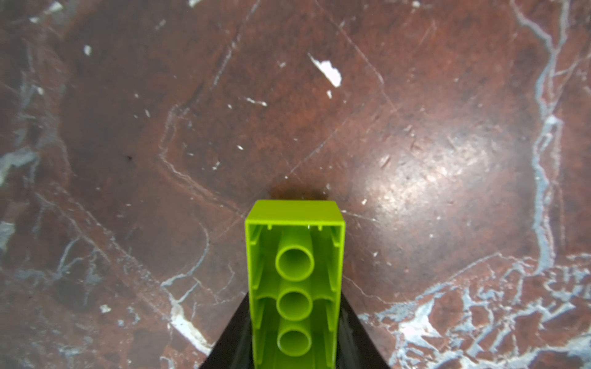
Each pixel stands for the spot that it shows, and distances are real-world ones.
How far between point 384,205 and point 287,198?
0.04 meters

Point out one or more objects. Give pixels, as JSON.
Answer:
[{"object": "lime green lego", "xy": [294, 243]}]

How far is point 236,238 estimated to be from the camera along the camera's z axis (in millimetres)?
97

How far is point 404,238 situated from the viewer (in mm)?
88

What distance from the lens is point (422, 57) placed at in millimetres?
71

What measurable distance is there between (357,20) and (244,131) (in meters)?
0.06

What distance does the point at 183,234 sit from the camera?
0.10m

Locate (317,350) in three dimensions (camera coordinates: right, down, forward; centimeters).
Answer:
(1.0, 6.3, 8.4)

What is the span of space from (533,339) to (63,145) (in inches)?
9.05

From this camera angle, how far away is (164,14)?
0.254 ft

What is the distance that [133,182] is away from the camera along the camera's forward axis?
9.6 cm

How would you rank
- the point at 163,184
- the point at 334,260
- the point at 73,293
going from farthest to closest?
the point at 73,293 → the point at 163,184 → the point at 334,260

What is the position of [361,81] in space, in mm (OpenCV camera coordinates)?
(25, -35, 75)

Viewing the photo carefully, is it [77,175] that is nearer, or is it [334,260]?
[334,260]

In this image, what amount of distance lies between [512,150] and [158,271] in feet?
0.54

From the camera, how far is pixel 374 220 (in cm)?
8.7

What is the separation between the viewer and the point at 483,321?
0.306ft
